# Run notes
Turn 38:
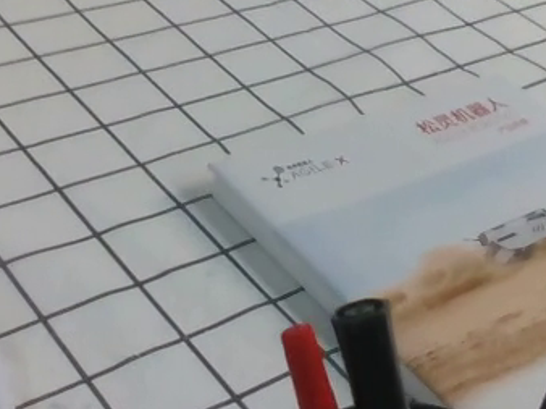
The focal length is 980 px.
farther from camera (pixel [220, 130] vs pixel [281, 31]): Pixel [281, 31].
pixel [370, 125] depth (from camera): 0.541 metres.
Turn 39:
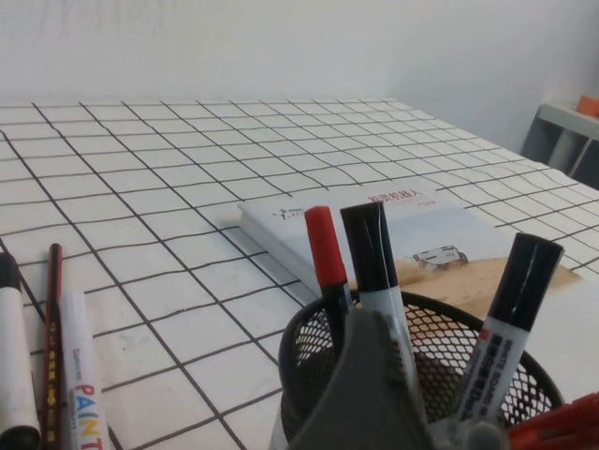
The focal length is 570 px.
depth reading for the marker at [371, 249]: 0.196 metres.
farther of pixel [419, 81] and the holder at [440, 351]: Pixel [419, 81].
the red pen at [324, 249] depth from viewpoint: 0.188 metres.
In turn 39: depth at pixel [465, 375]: 0.191 metres.
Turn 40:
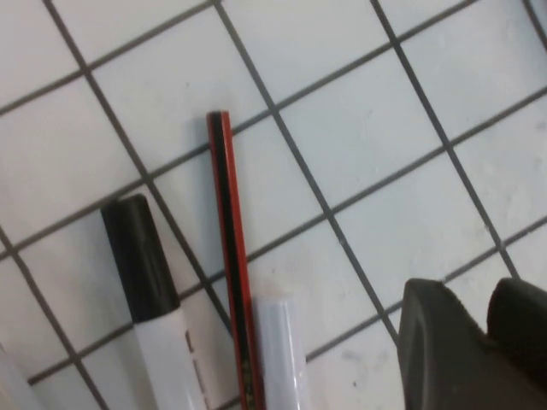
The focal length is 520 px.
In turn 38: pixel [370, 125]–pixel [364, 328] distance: 0.299 metres.
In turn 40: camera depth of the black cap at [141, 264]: 0.157 metres.
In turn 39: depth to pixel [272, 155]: 0.599 metres.
